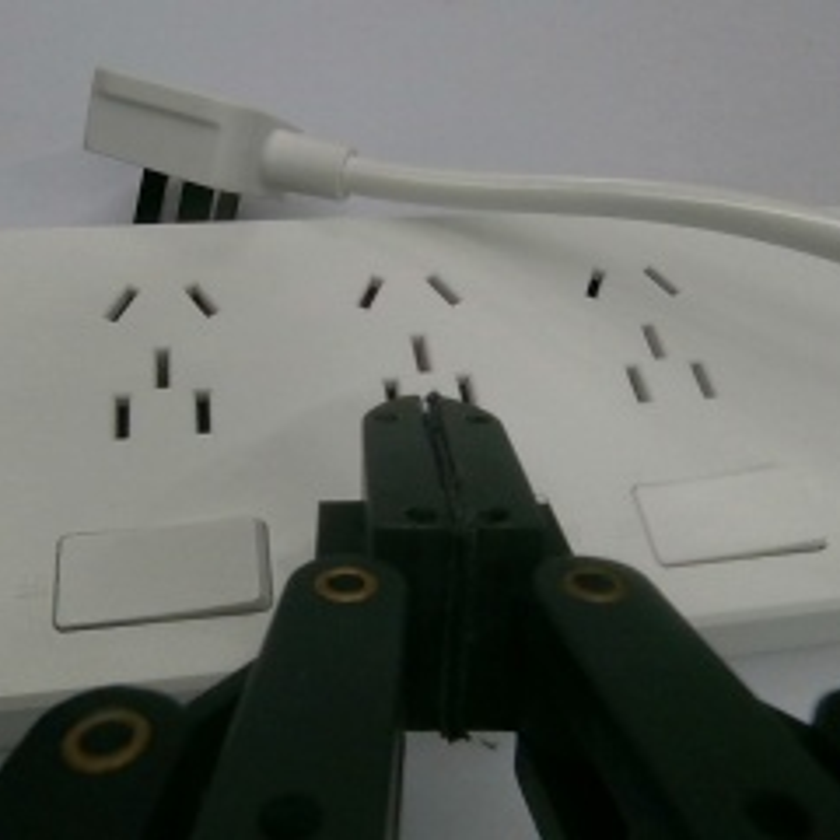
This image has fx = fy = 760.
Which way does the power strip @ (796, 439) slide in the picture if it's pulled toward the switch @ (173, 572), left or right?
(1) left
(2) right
(1)
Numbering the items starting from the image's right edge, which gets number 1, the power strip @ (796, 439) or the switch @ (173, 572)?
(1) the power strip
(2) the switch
(1)
